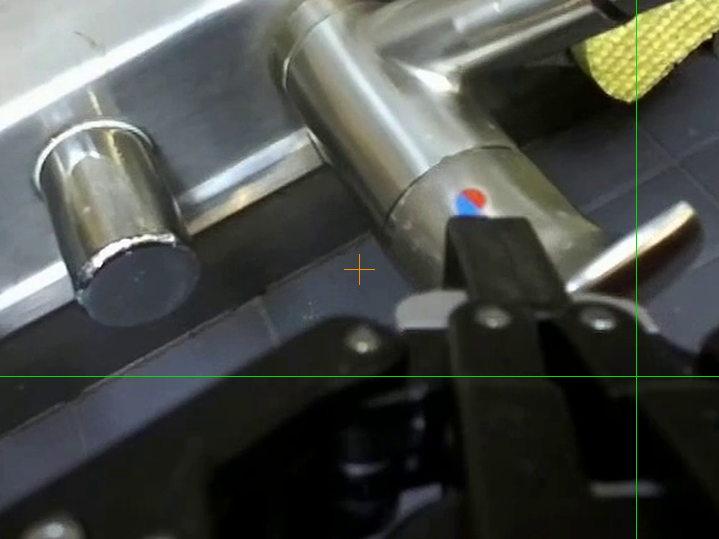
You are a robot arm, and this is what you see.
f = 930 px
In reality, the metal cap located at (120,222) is 4.2 centimetres wide.
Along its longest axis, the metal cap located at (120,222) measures 7.7 centimetres.
